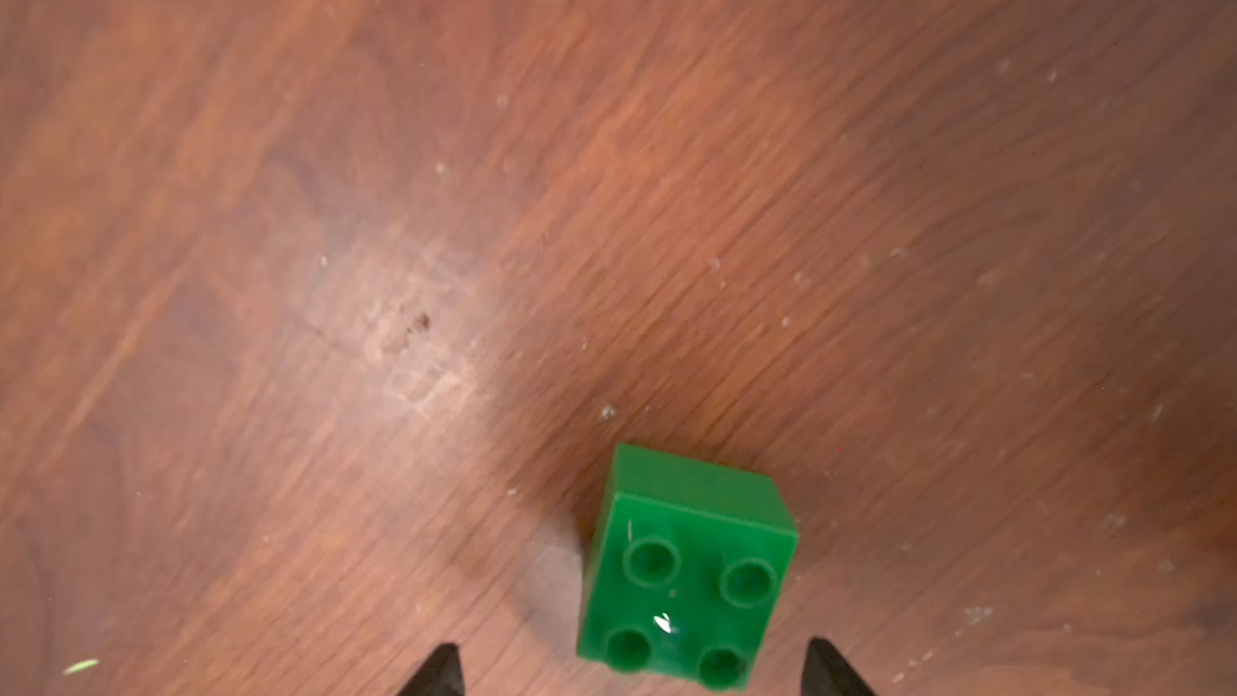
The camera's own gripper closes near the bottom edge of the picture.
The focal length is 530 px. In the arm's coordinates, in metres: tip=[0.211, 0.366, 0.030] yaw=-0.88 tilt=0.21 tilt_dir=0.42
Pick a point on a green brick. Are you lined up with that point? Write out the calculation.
Green brick: at (685, 570)
Where the gripper would land: (640, 674)
Offset right in the image: about 0.007 m
Offset up in the image: about 0.020 m
Image right, in the arm's axes = (cos(yaw), sin(yaw)) = (cos(-0.88), sin(-0.88)) = (0.637, -0.771)
Image up, in the arm's axes = (-sin(yaw), cos(yaw)) = (0.771, 0.637)
Move = offset right * image right + offset up * image up = 0.007 * (0.637, -0.771) + 0.020 * (0.771, 0.637) = (0.020, 0.007) m
New position = tip + move = (0.211, 0.366) + (0.020, 0.007) = (0.231, 0.373) m
Length of the move = sqrt(0.020^2 + 0.007^2) = 0.021 m
Lined up (within 0.02 m)? 0.021 >= 0.02, so no
